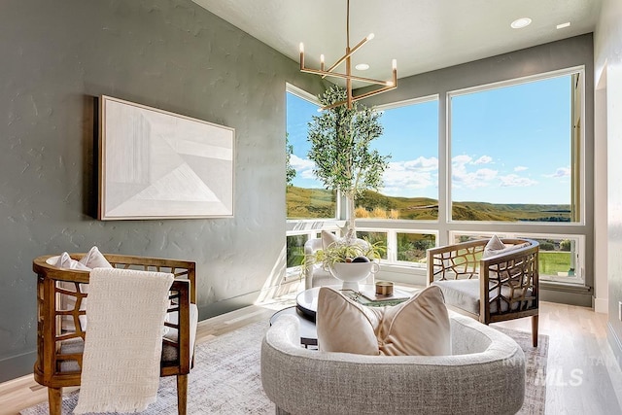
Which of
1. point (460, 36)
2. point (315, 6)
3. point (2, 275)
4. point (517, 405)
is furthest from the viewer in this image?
point (460, 36)

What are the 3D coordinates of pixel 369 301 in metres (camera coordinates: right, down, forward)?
(0.37, 0.60, 2.34)

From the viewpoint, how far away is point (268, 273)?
14.1ft

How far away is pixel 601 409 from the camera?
6.61 ft

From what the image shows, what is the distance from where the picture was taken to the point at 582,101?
4.08 m

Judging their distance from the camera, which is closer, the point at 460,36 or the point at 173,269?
the point at 173,269

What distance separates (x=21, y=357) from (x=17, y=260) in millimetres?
602

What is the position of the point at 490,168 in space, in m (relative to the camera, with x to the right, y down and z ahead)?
(2.30, -0.50, 4.73)

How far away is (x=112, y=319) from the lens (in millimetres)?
1590

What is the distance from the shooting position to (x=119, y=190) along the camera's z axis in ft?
8.95

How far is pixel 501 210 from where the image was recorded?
4.63 meters

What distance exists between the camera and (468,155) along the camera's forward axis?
4871 millimetres

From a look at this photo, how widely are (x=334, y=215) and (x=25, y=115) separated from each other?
161 inches

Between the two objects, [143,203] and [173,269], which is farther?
[143,203]

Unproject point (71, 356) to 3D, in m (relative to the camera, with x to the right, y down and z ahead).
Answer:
(-1.05, 0.65, 1.61)

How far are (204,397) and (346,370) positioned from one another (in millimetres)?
1514

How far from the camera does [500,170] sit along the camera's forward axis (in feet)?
15.3

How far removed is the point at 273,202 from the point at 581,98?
3.67m

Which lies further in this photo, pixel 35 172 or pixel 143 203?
pixel 143 203

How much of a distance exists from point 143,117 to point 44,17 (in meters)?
0.84

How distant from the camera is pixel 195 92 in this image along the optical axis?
3.41m

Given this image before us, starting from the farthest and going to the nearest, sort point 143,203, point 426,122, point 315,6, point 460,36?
point 426,122
point 460,36
point 315,6
point 143,203

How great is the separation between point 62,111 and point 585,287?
16.8ft
